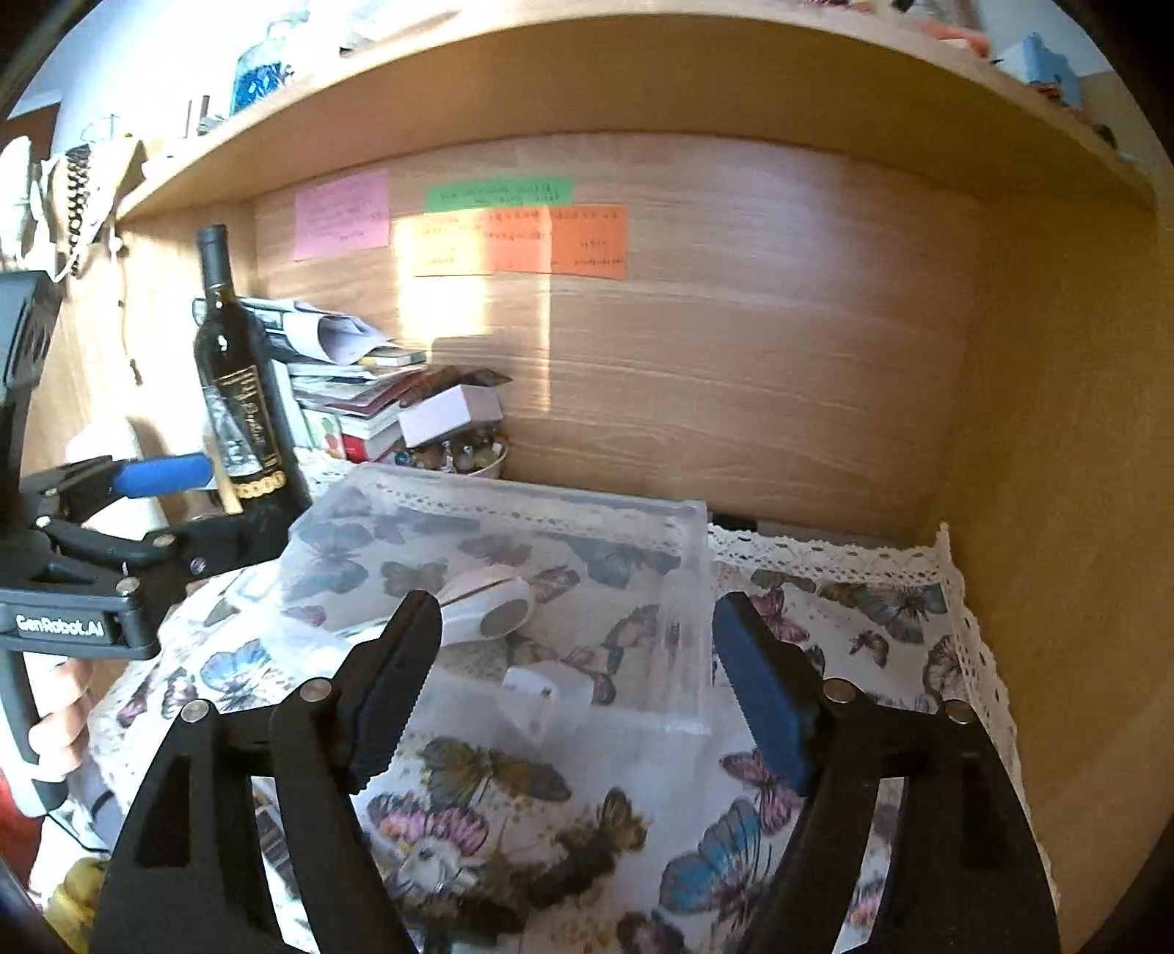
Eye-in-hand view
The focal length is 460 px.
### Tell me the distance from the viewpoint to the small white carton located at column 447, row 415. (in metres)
0.37 m

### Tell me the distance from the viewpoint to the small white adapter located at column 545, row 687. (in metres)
0.20 m

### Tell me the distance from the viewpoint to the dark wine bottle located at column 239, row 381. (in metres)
0.29 m

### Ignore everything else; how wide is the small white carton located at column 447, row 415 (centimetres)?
4 cm

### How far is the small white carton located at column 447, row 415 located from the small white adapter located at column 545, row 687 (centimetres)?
25 cm

